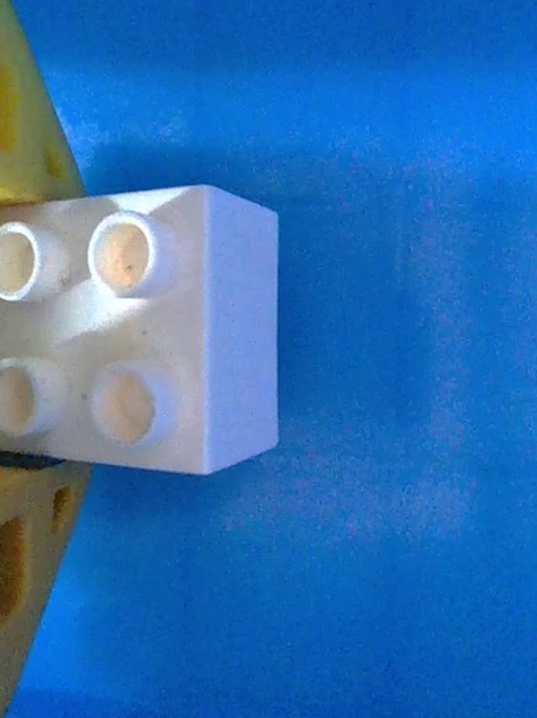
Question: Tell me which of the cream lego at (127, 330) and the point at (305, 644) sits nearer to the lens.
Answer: cream lego at (127, 330)

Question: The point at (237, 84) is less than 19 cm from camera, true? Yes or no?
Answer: yes

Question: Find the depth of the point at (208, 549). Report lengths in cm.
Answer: 10.4

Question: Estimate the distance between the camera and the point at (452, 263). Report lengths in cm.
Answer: 9.7

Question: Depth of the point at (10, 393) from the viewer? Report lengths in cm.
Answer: 7.5

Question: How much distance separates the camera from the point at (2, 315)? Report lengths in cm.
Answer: 7.7

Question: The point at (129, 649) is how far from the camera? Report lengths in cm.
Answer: 10.7

